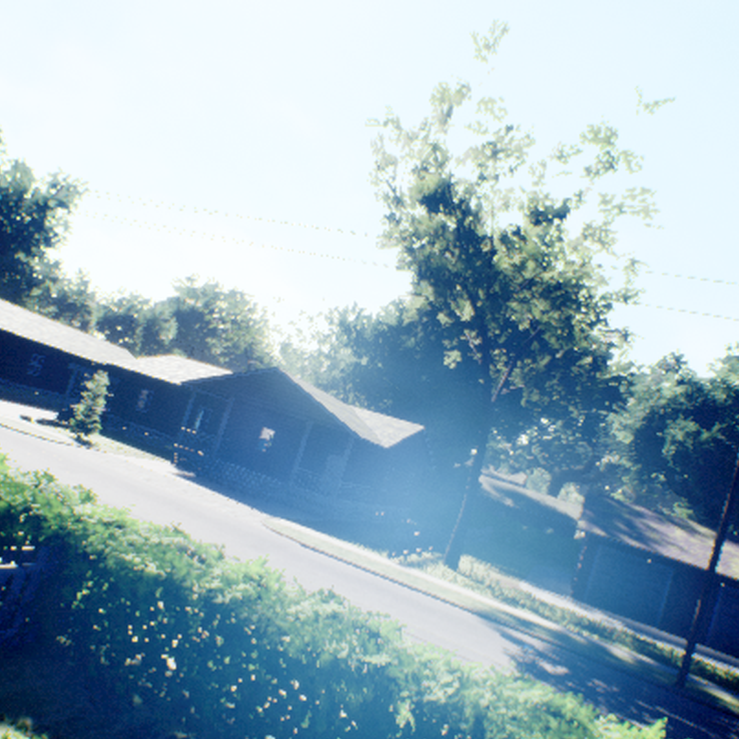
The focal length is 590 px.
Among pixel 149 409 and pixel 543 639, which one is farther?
pixel 149 409

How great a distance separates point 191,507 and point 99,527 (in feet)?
46.3

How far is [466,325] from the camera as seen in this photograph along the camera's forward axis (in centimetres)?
4857

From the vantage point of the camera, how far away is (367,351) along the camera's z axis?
177 ft

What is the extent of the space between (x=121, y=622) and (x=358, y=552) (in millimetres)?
15705

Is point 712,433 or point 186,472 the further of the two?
point 712,433

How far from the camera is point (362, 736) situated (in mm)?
5805

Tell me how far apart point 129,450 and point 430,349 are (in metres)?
26.3

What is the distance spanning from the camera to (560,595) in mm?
28627

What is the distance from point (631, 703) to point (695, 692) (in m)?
4.38

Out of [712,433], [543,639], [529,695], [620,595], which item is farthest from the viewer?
[712,433]

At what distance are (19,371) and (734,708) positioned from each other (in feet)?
153

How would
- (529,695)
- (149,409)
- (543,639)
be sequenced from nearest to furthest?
(529,695), (543,639), (149,409)

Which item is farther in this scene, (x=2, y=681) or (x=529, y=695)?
(x=2, y=681)

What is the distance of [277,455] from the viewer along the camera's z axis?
35960mm

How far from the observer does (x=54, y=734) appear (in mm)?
5334

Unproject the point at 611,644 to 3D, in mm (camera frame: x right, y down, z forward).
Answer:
(8075, 9258, 18967)

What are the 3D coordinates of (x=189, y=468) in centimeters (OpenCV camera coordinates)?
(-999, 561, 3201)

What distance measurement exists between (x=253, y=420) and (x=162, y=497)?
55.3 ft

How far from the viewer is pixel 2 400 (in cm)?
3770

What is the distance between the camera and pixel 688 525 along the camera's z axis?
31.6 metres

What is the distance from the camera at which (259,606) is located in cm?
617

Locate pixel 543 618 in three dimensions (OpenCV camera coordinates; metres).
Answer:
(6.04, 8.74, 19.79)
